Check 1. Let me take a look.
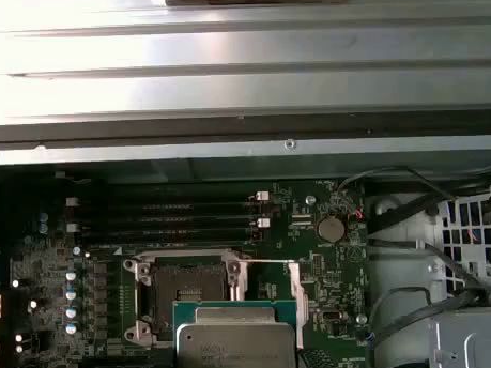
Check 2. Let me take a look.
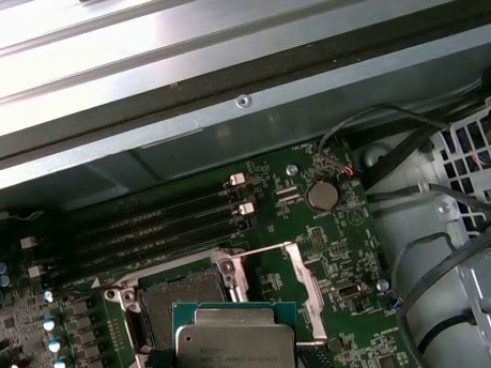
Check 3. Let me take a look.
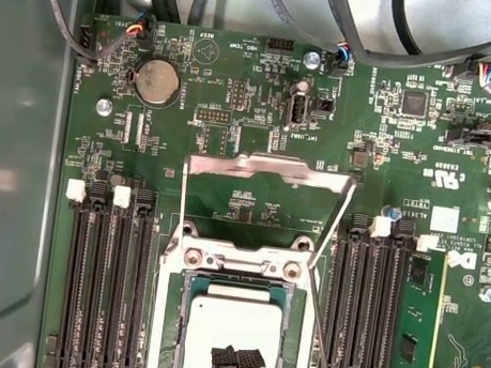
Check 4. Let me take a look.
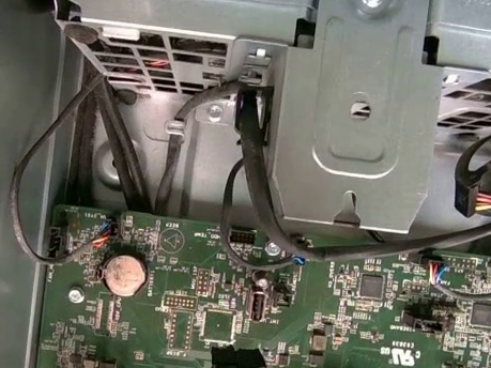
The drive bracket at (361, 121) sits 132 millimetres from the camera.
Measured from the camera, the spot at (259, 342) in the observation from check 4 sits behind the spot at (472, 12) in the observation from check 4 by 73 millimetres.
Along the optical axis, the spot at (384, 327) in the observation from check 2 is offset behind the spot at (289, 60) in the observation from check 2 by 137 millimetres.
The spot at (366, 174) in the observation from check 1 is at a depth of 321 millimetres.
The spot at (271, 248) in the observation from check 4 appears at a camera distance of 211 millimetres.
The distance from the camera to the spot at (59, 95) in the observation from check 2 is 304 millimetres.
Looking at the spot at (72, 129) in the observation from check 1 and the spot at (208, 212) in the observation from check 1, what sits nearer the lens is the spot at (72, 129) in the observation from check 1.
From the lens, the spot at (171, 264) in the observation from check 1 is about 329 millimetres away.
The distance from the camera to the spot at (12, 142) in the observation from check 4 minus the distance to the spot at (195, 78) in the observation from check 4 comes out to -25 millimetres.
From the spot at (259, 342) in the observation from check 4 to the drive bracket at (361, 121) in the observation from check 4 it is 128 millimetres.
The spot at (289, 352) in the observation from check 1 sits 147 millimetres from the camera.
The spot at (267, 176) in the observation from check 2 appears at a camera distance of 302 millimetres.
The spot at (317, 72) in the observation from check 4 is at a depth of 132 millimetres.
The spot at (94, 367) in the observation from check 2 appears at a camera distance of 272 millimetres.
